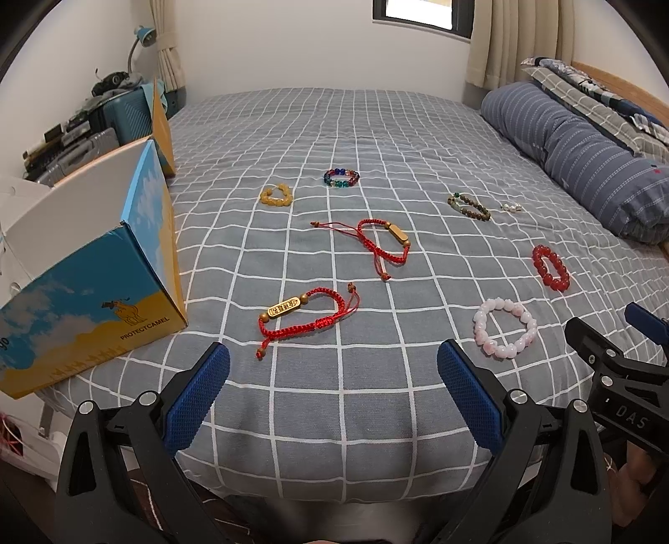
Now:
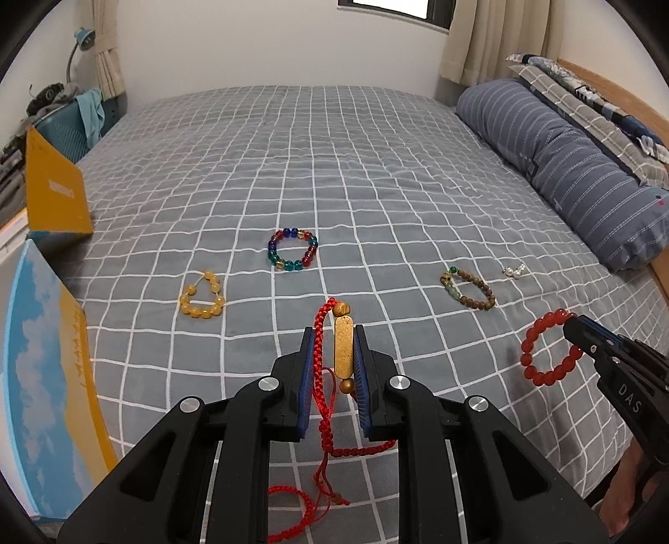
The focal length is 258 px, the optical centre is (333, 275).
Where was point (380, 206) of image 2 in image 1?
[406, 165]
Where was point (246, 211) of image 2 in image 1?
[306, 161]
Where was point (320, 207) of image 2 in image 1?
[361, 162]
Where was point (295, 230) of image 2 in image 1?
[343, 170]
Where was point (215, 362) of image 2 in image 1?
[284, 224]
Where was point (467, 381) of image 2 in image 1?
[468, 254]
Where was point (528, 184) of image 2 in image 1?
[541, 170]
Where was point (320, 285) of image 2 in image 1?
[360, 193]
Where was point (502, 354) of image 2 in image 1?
[498, 248]
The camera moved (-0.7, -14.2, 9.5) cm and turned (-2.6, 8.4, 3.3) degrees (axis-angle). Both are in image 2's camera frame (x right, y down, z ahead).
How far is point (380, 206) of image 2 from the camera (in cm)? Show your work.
In image 1: (406, 165)
Lens distortion: too large to triangulate
Estimated depth: about 36.8 cm
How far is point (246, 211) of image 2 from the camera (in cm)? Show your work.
In image 1: (306, 161)
Lens distortion: too large to triangulate
Estimated depth: about 33.1 cm
